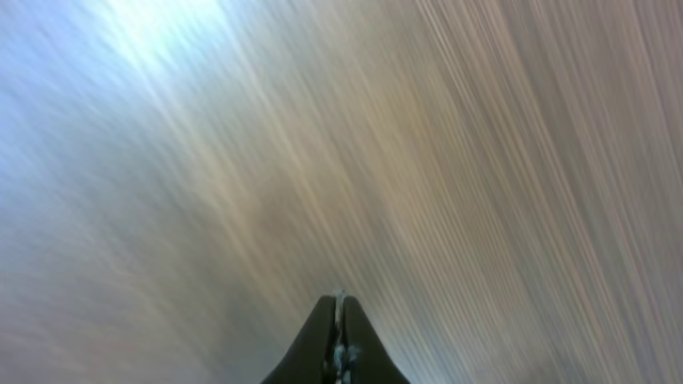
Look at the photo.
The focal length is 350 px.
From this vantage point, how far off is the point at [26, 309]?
Around 9.7 centimeters.
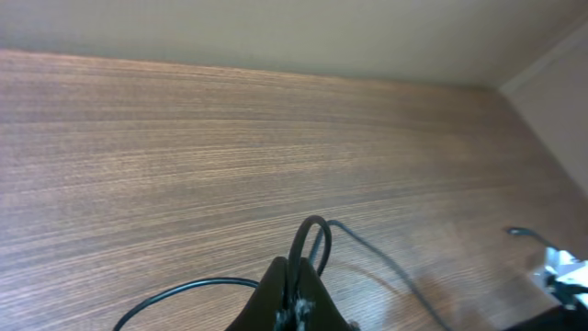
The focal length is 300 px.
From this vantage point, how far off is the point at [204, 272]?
Around 26.8 centimeters.
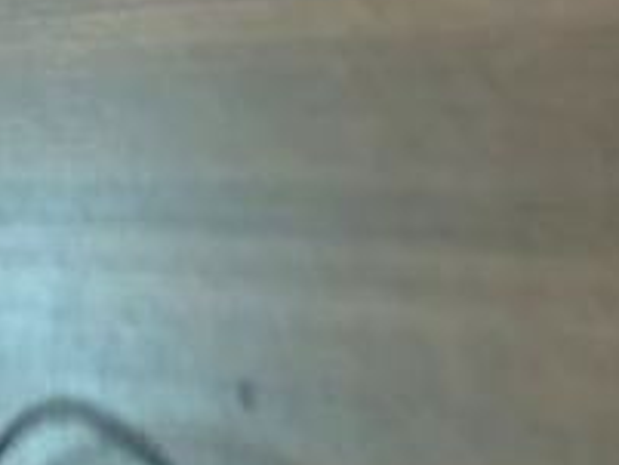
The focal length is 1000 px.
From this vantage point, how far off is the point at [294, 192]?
Around 25.1 centimeters.
